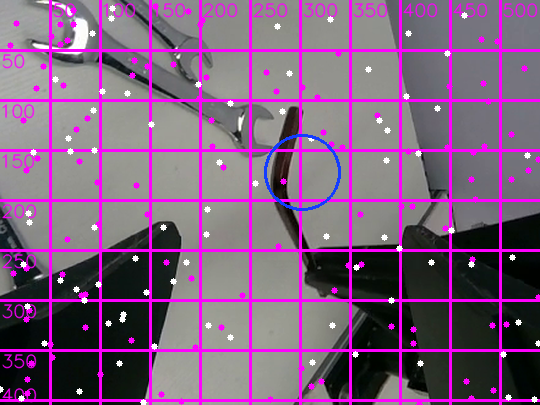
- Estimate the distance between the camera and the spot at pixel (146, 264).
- 4.9 inches
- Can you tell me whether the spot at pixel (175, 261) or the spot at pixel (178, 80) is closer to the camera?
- the spot at pixel (175, 261)
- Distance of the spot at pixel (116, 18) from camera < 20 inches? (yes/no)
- yes
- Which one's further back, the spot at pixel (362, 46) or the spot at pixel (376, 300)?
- the spot at pixel (362, 46)
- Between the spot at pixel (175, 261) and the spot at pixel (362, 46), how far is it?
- 18.6 inches
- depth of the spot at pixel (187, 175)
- 15.1 inches
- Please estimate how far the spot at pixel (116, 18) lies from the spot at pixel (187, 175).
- 4.9 inches
